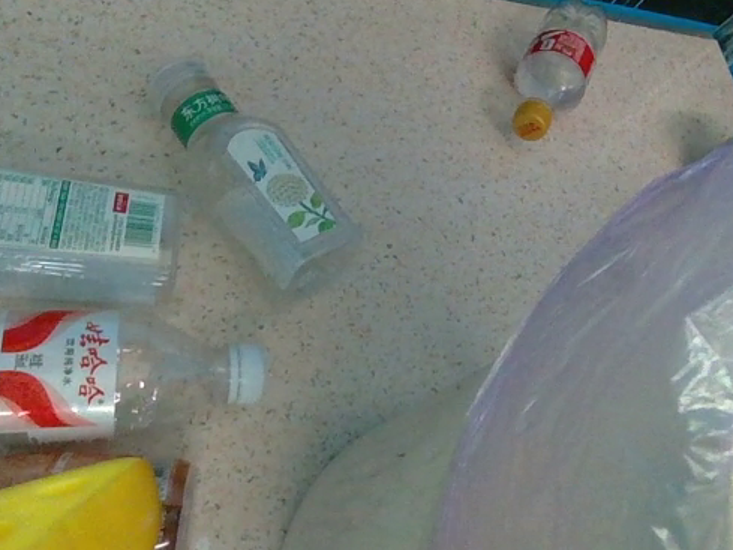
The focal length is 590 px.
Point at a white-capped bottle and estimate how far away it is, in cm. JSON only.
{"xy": [257, 186], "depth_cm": 32.4}
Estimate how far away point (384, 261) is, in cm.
41.0
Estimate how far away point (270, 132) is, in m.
0.34
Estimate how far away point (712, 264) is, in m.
0.07
